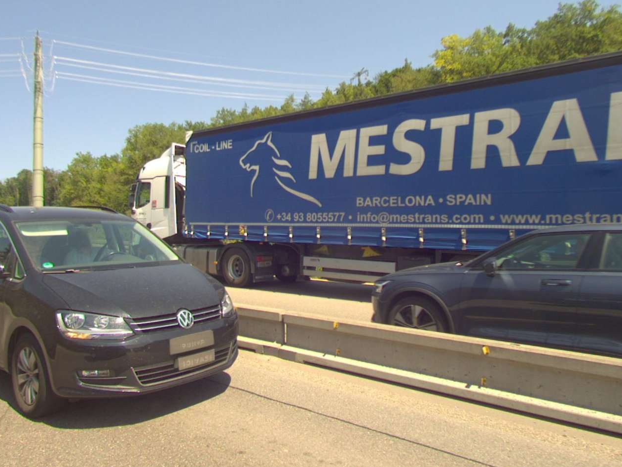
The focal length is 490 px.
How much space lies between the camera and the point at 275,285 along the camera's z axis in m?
11.2

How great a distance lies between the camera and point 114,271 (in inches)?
185

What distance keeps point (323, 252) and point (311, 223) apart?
1364 mm

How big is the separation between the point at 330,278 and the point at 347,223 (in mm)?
2290

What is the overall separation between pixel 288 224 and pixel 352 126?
8.43 ft

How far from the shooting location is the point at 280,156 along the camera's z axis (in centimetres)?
1113

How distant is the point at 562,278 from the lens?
15.2ft

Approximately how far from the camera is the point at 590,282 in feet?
14.7

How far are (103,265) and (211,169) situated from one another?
9.35 metres

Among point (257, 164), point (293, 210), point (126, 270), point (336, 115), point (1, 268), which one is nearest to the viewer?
point (1, 268)

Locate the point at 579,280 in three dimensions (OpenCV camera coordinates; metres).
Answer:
(2.41, 0.41, 4.57)

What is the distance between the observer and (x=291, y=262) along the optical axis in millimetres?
10999

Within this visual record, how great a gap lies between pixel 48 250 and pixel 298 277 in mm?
6026

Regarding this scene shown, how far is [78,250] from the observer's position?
20.0 feet

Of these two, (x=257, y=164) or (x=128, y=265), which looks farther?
(x=257, y=164)

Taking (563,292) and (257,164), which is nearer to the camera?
(563,292)

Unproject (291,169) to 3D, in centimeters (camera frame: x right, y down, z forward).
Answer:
(-45, -138, 1091)

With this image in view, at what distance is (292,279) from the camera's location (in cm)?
1106

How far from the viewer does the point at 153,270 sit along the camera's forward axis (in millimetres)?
5065

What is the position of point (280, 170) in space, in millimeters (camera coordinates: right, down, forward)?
(-695, -1405, 11117)

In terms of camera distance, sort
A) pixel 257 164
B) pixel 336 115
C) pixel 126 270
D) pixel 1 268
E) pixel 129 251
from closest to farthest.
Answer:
pixel 1 268 → pixel 126 270 → pixel 129 251 → pixel 336 115 → pixel 257 164

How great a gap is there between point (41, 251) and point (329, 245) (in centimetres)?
619

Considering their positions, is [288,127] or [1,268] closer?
[1,268]
